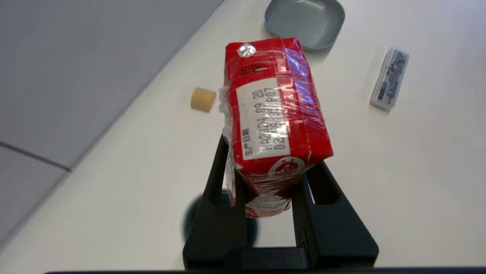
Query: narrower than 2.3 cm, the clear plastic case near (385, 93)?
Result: no
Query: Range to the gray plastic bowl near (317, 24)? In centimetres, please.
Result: 47.1 cm
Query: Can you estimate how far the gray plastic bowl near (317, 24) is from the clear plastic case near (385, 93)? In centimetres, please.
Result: 18.5 cm
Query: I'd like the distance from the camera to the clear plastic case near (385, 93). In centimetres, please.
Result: 41.0 cm
